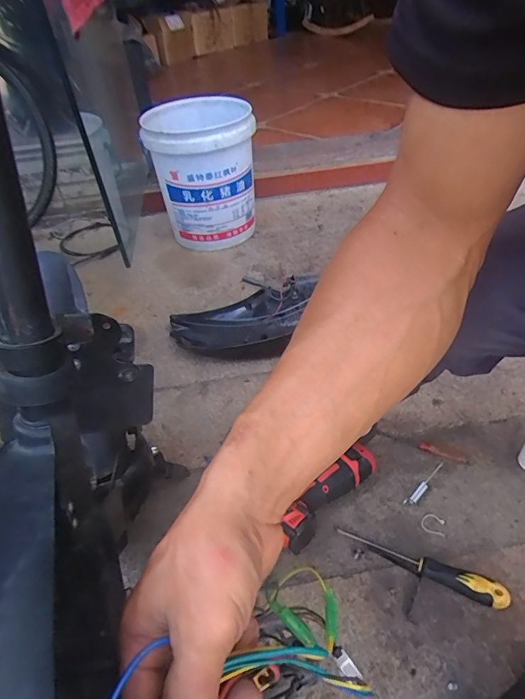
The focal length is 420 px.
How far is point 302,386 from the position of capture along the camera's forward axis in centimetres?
24.4

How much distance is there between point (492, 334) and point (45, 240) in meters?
1.276

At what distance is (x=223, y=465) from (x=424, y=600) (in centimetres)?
48.3

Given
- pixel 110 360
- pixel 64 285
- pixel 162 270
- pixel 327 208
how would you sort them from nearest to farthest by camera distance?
pixel 110 360, pixel 64 285, pixel 162 270, pixel 327 208

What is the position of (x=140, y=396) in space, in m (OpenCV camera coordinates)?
(-0.113, 0.044, 0.390)

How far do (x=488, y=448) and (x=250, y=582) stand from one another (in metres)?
0.644

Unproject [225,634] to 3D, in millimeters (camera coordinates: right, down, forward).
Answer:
(-16, 124, 183)

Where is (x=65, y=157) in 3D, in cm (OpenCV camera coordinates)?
(-57.1, -55.9, 122.1)

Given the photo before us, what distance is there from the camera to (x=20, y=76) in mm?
1078

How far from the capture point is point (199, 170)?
1.027 metres

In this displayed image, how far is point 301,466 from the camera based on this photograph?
0.782ft

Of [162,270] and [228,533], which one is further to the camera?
[162,270]

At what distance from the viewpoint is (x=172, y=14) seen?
2304 mm

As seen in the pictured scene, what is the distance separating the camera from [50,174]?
1200 millimetres

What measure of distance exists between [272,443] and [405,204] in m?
0.162

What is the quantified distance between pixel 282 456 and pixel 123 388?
0.200 metres

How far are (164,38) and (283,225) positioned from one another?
1.703m

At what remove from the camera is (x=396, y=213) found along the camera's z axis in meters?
0.259

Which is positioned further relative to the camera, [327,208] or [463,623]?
[327,208]

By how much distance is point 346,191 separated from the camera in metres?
1.401

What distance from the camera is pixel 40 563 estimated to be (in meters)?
0.189

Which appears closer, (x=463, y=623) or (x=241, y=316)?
(x=463, y=623)

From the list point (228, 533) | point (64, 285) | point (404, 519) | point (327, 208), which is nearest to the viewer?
point (228, 533)
